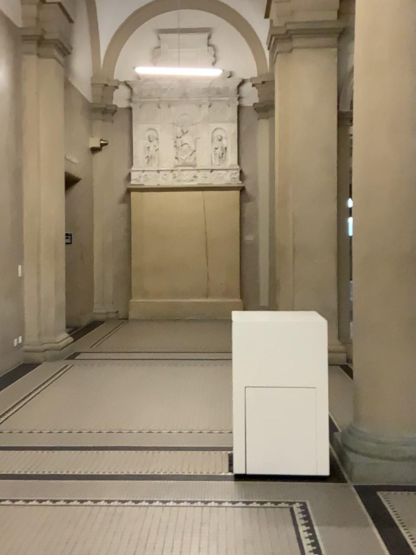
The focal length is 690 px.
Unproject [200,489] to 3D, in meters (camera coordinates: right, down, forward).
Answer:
(-0.05, 1.27, 4.21)

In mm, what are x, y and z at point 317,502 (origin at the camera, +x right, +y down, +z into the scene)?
(621, 1276, 4021)

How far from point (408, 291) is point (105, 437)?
2335 millimetres

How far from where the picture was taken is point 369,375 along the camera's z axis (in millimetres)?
4548

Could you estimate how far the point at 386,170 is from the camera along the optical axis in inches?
174

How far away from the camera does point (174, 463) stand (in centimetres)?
459

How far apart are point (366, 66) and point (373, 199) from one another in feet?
2.86

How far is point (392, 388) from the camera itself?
4485mm

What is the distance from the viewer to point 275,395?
4.41m

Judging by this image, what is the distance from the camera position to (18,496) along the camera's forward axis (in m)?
4.06

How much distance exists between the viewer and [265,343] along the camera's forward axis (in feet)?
14.4

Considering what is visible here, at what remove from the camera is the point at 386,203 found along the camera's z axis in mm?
4421

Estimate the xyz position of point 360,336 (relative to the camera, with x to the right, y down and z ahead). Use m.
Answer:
(0.99, 0.39, 4.59)

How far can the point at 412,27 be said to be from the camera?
14.2ft

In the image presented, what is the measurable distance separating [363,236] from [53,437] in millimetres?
2592
